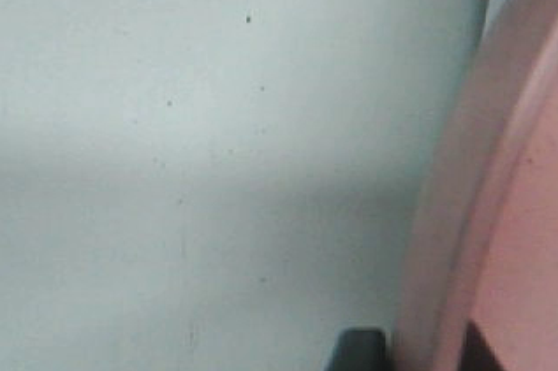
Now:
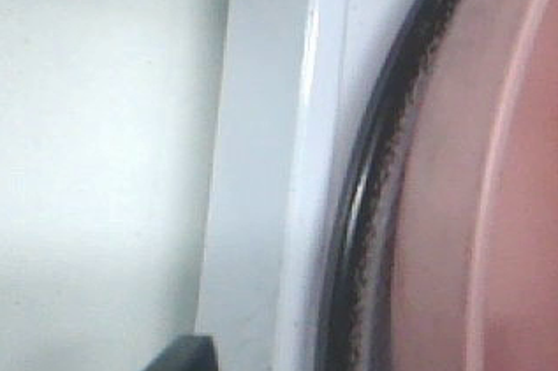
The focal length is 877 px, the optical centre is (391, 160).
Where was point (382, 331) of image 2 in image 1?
out of view
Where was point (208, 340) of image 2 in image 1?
on the gripper
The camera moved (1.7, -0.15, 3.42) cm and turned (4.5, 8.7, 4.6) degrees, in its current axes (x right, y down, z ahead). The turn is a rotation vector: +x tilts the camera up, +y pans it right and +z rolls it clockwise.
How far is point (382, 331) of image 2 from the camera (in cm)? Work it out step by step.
In image 1: out of view, so can't triangulate
Depth by eye: about 14.6 cm
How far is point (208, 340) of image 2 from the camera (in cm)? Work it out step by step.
In image 1: it moves with the camera, so can't triangulate
Depth by eye: about 11.1 cm
